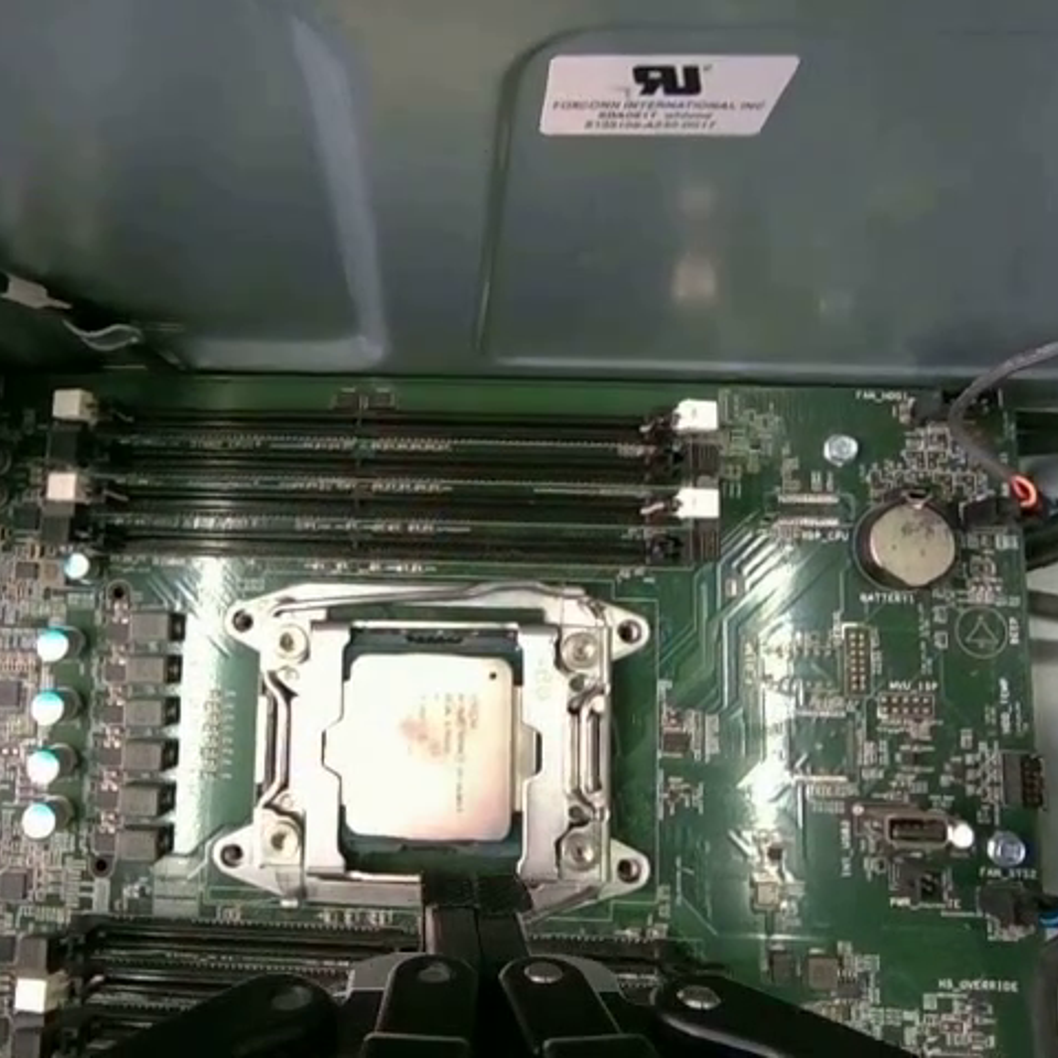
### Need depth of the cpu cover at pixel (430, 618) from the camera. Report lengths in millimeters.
Maybe 211 millimeters.

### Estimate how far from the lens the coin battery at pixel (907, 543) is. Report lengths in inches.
It's roughly 8.1 inches from the lens.

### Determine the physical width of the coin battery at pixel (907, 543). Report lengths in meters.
Close to 0.024 meters.

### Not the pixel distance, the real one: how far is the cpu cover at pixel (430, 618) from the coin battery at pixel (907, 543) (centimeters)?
Estimated: 11.5 centimeters.

